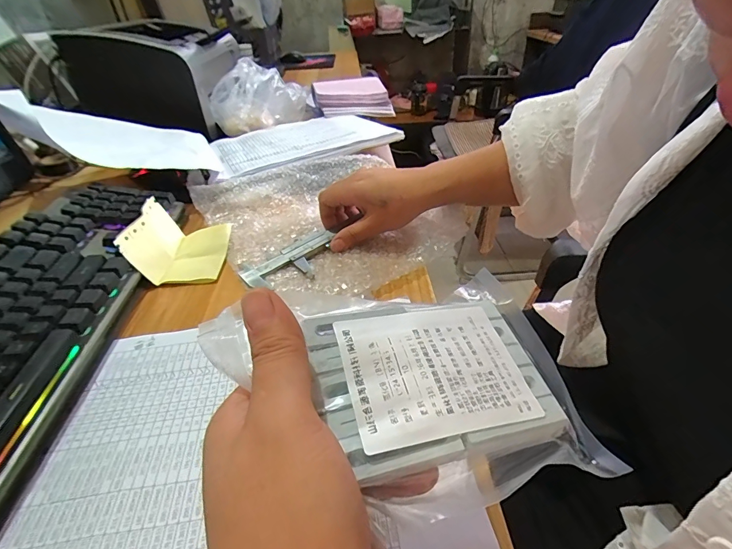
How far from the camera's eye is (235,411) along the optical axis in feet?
0.475

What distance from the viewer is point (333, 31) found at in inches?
78.84

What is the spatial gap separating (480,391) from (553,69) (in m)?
1.645

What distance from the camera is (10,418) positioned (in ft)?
0.762

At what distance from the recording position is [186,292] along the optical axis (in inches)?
14.89

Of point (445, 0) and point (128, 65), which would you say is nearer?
point (128, 65)

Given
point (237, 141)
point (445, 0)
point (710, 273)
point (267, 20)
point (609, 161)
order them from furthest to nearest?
point (445, 0) → point (267, 20) → point (237, 141) → point (609, 161) → point (710, 273)

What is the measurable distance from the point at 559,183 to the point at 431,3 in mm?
2027

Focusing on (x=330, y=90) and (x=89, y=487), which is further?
(x=330, y=90)

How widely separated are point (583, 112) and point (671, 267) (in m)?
0.190

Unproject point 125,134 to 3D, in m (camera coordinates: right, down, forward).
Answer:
(-0.382, -0.222, 0.600)

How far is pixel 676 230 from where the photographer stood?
212 mm

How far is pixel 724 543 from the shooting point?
14.8 centimetres

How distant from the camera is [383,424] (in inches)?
5.64

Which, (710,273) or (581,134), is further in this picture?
(581,134)

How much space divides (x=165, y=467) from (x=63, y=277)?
20.4cm

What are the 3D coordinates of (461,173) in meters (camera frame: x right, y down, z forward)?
(0.097, -0.103, 0.385)

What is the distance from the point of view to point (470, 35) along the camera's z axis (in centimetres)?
217.1

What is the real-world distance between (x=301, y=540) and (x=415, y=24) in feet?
7.306

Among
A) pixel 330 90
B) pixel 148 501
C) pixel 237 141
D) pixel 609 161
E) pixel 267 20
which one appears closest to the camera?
pixel 148 501

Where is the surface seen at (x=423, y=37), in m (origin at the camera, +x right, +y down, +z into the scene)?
(0.286, -1.182, 1.886)

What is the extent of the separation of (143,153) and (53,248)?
0.241m

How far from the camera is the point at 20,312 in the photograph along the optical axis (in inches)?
11.51
